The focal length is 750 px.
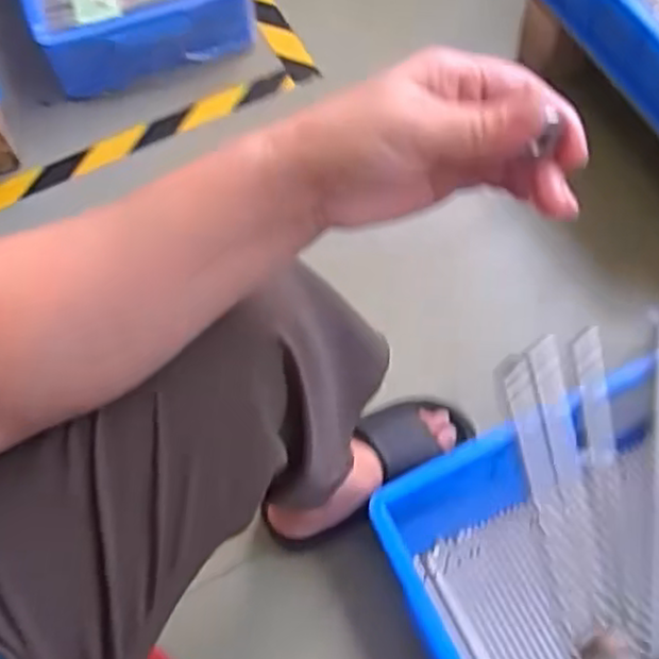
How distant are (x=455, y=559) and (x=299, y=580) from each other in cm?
24.8

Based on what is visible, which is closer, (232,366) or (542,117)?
(542,117)

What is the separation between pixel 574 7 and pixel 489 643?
782mm

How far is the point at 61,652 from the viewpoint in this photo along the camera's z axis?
44.3cm

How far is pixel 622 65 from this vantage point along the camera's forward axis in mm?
959

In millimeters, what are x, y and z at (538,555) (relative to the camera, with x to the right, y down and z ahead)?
(227, 247, 797)

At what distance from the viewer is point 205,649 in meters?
0.91

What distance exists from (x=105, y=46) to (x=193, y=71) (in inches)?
5.33

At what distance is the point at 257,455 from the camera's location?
45.2 cm

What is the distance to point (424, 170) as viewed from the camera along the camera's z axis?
0.36 m

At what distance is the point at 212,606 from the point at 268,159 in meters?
0.74

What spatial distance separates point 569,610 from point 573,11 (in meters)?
0.74

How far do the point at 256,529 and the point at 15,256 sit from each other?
0.51 metres

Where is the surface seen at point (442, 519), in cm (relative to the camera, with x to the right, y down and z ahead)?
(12.7, 21.4, 82.3)

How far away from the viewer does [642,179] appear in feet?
3.32

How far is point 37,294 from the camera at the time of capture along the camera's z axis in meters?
0.38

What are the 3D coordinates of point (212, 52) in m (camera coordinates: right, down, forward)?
(-0.181, -0.425, 1.214)

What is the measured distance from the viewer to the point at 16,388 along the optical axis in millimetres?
387

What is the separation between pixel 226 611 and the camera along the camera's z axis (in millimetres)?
942
